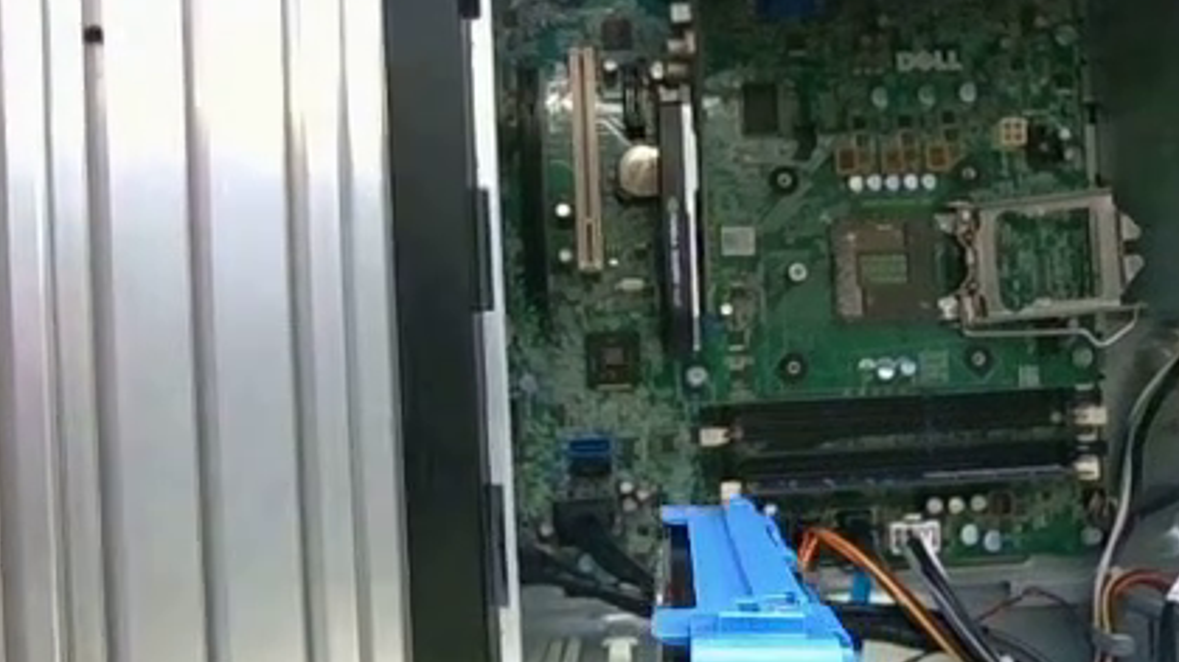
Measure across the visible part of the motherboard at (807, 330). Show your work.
Physical size ≈ 20.3 cm
Opposite edges: (804, 523), (813, 18)
Apparent size = √((813 - 804)² + (523 - 18)²) = 505 px
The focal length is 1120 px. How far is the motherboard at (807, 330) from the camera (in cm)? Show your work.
Depth = focal length × physical size / apparent size = 1120 × 20.3 / 505 = 45.0 cm
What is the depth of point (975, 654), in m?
0.388
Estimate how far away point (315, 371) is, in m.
0.451
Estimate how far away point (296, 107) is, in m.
0.453
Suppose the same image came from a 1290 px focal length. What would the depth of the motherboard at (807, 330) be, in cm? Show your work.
Depth = focal length × physical size / apparent size = 1290 × 20.3 / 505 = 51.9 cm
